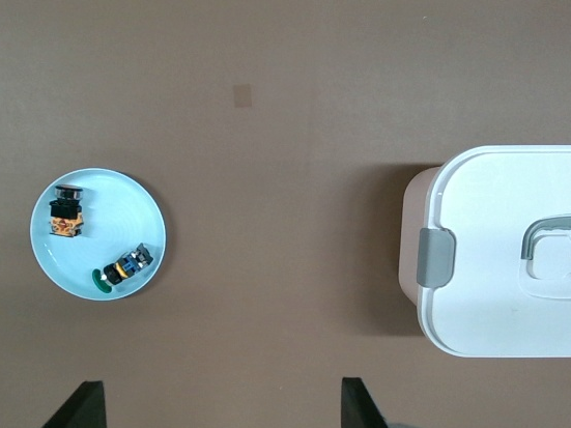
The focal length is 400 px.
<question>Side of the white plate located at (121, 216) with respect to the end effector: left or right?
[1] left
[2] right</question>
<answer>[1]</answer>
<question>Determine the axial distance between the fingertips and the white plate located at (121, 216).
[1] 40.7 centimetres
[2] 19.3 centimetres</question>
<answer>[1]</answer>
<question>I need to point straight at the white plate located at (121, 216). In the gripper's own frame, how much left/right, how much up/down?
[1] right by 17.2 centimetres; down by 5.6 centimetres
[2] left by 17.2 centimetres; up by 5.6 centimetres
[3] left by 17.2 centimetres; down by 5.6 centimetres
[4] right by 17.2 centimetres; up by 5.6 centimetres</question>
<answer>[2]</answer>
